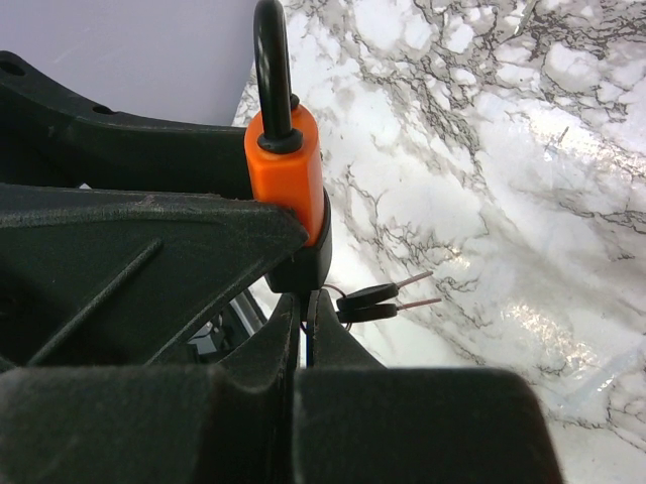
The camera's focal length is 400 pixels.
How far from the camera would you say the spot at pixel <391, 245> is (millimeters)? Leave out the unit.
353
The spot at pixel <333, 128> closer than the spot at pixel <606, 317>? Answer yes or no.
no
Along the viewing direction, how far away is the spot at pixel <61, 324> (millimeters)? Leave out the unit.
108
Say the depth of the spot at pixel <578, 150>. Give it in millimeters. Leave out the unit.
245
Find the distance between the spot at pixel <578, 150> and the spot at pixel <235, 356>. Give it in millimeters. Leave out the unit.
254
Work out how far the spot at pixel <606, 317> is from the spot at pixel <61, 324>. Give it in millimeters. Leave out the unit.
271
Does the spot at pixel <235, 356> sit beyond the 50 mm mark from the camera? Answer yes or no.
yes
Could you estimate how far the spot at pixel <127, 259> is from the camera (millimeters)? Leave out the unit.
100
